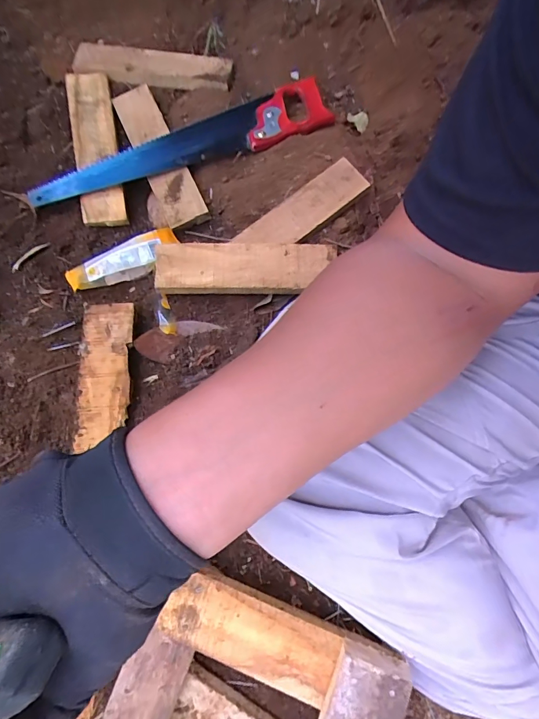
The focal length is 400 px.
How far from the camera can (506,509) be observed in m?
0.339

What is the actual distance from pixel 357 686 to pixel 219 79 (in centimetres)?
81.0

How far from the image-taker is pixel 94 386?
485mm

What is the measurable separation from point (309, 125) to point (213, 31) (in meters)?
0.252

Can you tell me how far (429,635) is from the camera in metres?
0.307

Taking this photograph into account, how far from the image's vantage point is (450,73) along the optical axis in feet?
2.023

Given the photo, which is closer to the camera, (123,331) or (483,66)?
(483,66)

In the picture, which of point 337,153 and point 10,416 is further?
point 337,153

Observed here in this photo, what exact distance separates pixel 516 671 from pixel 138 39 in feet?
3.350

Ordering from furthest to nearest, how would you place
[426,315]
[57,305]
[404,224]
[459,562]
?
[57,305] → [459,562] → [404,224] → [426,315]

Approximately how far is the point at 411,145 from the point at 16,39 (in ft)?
2.442

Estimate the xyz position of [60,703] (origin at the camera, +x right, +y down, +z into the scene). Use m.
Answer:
(-0.090, 0.148, 0.172)

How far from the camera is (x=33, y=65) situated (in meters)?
0.678

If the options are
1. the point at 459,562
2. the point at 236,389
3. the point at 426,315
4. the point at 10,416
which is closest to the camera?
the point at 236,389

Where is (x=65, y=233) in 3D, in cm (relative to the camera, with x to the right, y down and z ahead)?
(-30.5, -18.7, 59.5)

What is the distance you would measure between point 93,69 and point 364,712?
0.912 meters

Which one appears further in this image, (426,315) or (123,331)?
(123,331)

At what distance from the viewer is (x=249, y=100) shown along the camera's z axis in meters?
0.656

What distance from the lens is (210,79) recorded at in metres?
0.649

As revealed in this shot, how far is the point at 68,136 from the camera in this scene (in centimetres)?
65.2

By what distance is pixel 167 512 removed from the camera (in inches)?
6.50

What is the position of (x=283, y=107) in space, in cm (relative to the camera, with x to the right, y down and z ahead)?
(2.1, -38.5, 60.9)
